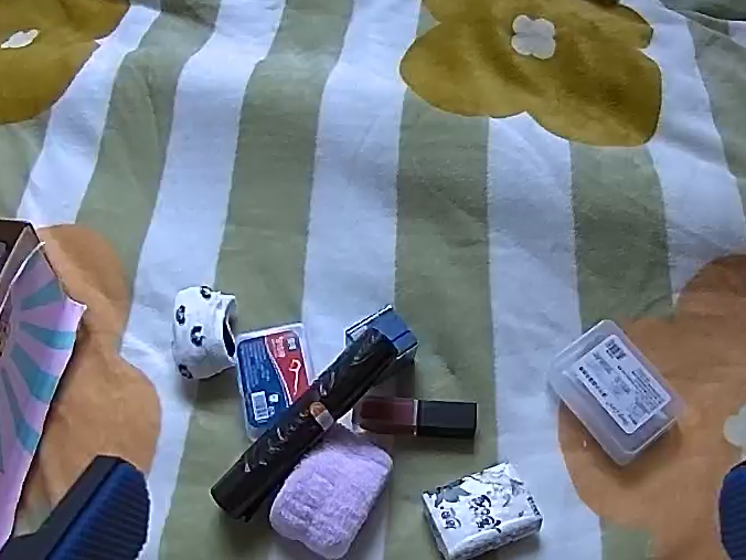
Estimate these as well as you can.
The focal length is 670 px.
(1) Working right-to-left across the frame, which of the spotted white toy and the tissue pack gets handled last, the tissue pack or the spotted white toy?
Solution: the spotted white toy
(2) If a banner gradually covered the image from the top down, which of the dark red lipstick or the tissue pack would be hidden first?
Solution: the dark red lipstick
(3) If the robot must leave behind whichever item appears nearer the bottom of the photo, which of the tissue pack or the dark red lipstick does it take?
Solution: the dark red lipstick
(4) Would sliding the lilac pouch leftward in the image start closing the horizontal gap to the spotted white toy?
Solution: yes
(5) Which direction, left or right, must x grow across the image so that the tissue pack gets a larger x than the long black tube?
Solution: right
